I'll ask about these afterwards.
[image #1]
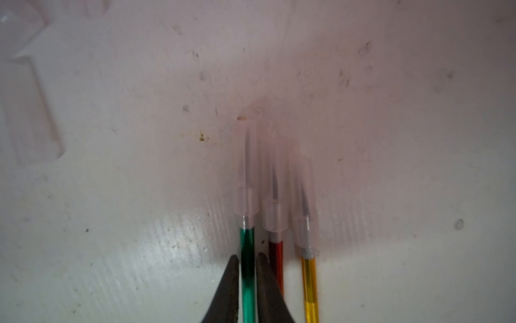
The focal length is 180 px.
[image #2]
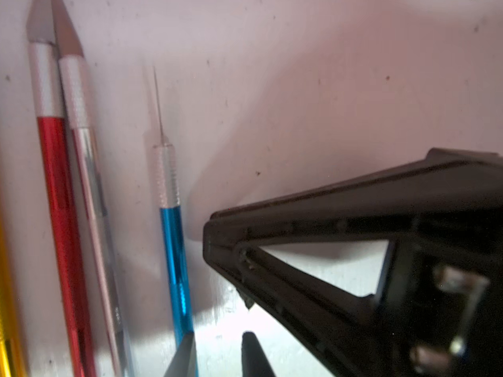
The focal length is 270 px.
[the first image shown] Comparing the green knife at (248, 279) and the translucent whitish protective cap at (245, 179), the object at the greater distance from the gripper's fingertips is the translucent whitish protective cap.
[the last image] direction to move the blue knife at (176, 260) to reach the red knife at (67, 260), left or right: left
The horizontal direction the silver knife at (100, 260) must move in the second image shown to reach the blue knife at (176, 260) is right.
